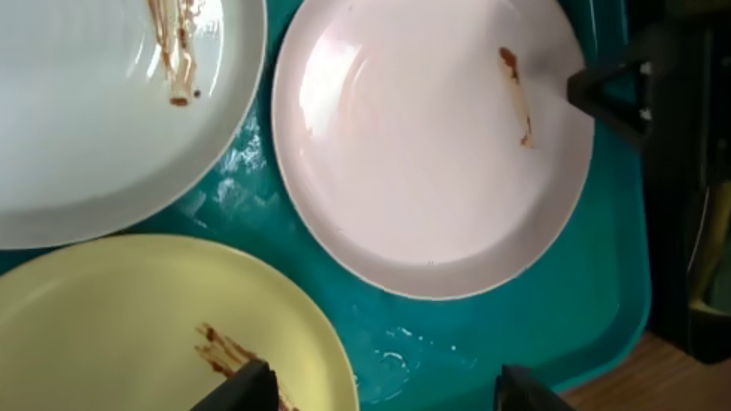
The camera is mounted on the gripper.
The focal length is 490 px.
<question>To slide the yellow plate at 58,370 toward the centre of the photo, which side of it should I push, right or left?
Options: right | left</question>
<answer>left</answer>
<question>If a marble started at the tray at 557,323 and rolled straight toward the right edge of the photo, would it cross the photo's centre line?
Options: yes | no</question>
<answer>no</answer>
